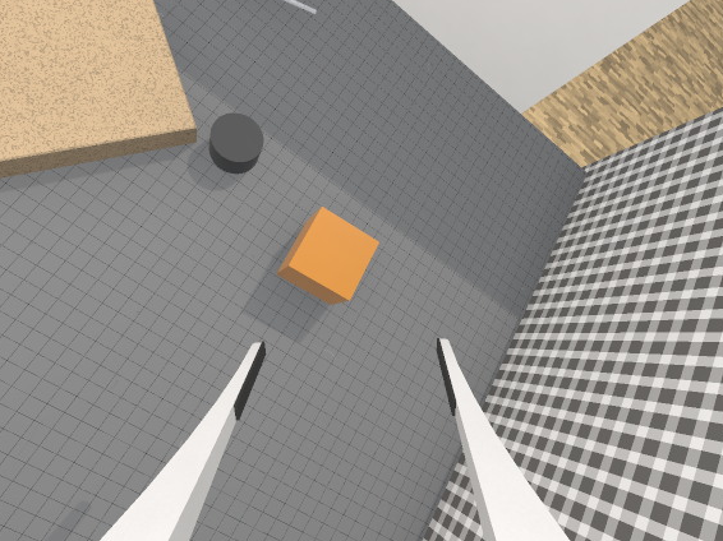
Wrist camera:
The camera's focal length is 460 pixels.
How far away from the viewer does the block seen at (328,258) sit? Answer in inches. 10.7 inches
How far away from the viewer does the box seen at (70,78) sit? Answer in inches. 10.0 inches
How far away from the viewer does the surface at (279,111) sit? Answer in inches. 12.5 inches
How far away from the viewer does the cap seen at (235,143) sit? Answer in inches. 11.1 inches
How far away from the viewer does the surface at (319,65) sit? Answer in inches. 13.1 inches
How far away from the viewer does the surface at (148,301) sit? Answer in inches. 10.8 inches
